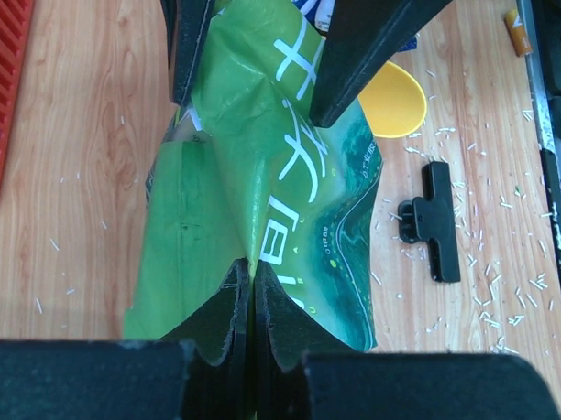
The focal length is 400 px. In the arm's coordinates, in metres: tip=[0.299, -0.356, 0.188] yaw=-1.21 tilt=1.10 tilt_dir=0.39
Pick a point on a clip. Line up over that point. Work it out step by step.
Clip: pixel (432, 220)
Where the gripper would land: (263, 290)
Error right in the picture ≈ 0.135 m
Error up in the picture ≈ 0.056 m
Picture right, in the arm's axes = (cos(yaw), sin(yaw)) = (cos(-1.21), sin(-1.21)) = (0.353, -0.936)
Picture up, in the arm's axes = (-sin(yaw), cos(yaw)) = (0.936, 0.353)
Move = error right × picture right + error up × picture up = 0.135 × (0.353, -0.936) + 0.056 × (0.936, 0.353) = (0.100, -0.107) m
Goal = tip + move = (0.299, -0.356) + (0.100, -0.107) = (0.399, -0.463) m
Distance to move = √(0.100² + (-0.107)²) = 0.146 m
Lined up already (within 0.02 m)? 0.146 ≥ 0.02, so no
